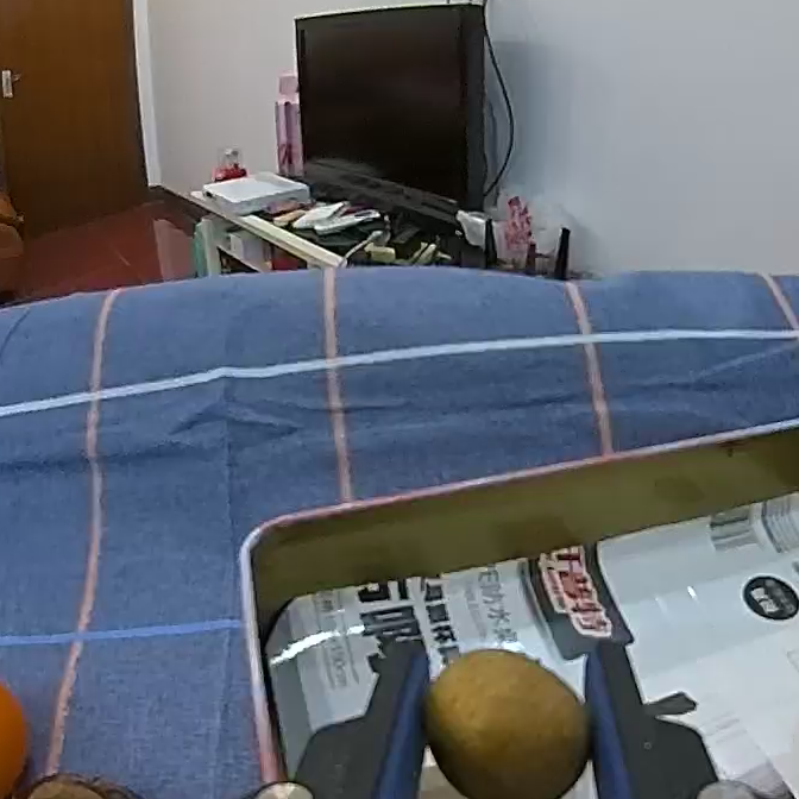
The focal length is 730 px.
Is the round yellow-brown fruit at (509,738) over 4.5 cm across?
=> No
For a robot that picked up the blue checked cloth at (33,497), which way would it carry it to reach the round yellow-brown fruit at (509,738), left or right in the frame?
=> Right
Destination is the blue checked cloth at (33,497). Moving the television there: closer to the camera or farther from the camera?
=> Closer
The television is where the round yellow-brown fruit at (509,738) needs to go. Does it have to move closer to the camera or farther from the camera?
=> Farther
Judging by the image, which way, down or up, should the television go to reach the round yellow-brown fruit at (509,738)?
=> Down
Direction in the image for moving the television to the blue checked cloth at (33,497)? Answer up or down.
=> Down
